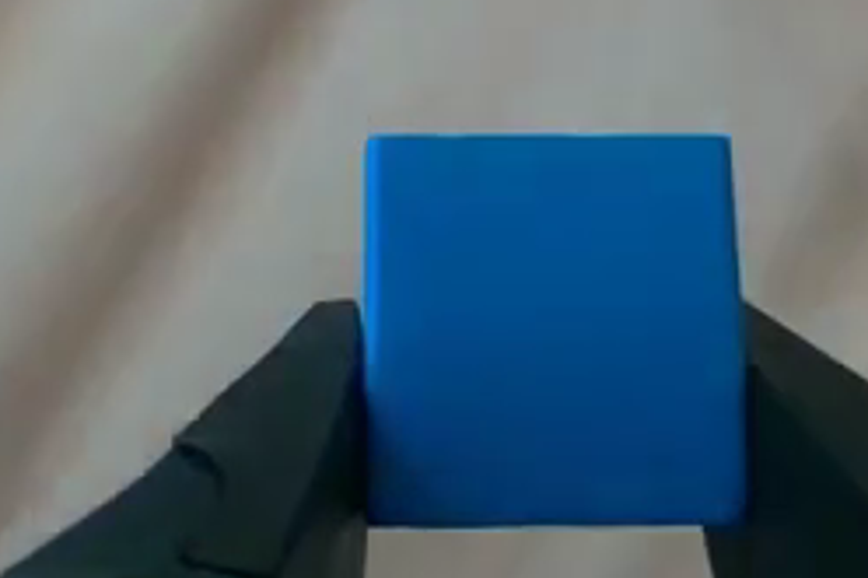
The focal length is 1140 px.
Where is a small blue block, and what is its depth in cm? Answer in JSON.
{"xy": [551, 281], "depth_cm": 8.7}
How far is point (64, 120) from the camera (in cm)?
20.0
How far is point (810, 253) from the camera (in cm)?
19.0
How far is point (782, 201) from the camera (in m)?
0.192
